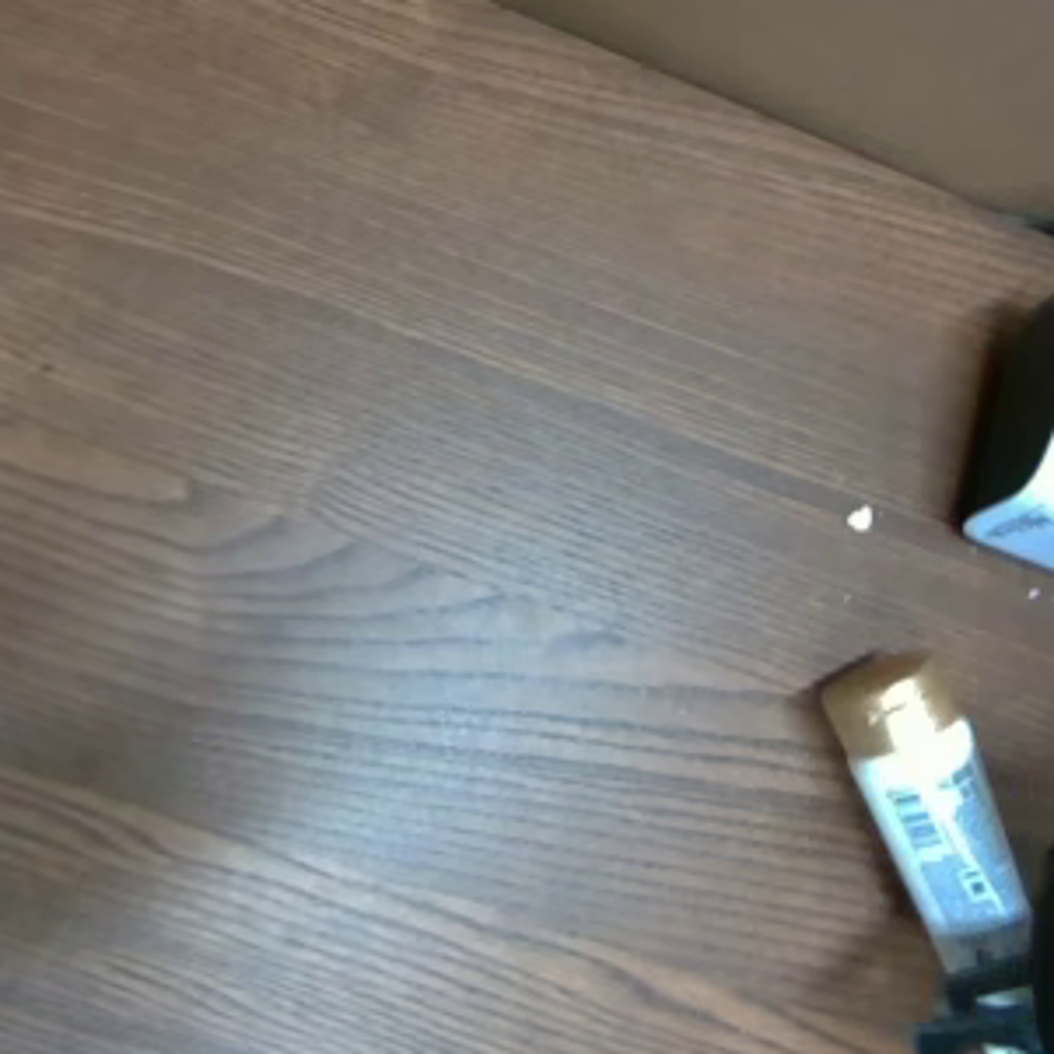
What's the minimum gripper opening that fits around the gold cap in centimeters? 4.2 centimetres
